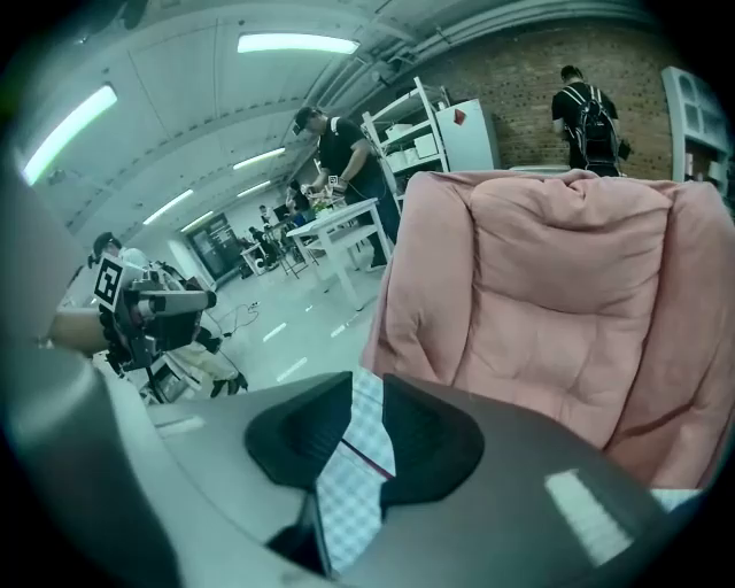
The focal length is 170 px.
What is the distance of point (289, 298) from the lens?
219.9 cm

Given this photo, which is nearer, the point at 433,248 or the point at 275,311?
the point at 433,248

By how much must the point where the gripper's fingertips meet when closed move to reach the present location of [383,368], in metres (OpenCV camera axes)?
(0.024, 0.072, 0.146)

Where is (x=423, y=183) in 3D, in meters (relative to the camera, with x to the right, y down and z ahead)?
(0.100, -0.204, 0.300)

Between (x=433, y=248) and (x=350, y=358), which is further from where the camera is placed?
(x=350, y=358)

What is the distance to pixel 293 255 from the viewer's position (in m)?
3.449

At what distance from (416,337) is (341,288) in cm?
170.9

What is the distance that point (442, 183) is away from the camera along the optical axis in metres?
0.290

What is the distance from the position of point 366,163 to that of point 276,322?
1.852 m

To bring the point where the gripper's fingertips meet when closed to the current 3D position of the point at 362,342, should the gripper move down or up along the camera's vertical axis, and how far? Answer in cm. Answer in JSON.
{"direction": "down", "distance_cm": 33.6}

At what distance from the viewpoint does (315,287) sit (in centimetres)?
218.5

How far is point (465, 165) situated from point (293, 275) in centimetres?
305.6

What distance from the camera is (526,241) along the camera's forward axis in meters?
0.210

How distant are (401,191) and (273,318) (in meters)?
2.534

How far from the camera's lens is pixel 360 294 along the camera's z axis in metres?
1.699

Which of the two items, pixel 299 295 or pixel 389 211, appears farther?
pixel 299 295

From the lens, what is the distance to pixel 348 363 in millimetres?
1066

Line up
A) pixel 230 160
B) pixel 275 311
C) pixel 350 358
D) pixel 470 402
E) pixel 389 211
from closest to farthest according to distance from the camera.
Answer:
pixel 470 402 < pixel 350 358 < pixel 389 211 < pixel 275 311 < pixel 230 160

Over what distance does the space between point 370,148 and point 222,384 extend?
2.419 metres

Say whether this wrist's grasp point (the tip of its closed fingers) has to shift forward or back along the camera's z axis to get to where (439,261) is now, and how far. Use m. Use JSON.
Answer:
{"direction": "forward", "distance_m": 0.163}

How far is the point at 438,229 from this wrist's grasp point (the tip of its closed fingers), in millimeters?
256

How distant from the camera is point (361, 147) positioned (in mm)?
1120

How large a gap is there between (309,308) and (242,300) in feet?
6.778

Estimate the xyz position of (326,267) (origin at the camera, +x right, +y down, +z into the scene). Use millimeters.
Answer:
(-711, -326, 2656)

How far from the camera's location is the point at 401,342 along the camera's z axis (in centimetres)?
26.4

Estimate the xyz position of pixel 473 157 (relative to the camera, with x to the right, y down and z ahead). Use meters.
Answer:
(1.104, -1.409, 1.448)

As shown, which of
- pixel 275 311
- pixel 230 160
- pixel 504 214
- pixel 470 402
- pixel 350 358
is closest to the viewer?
pixel 470 402
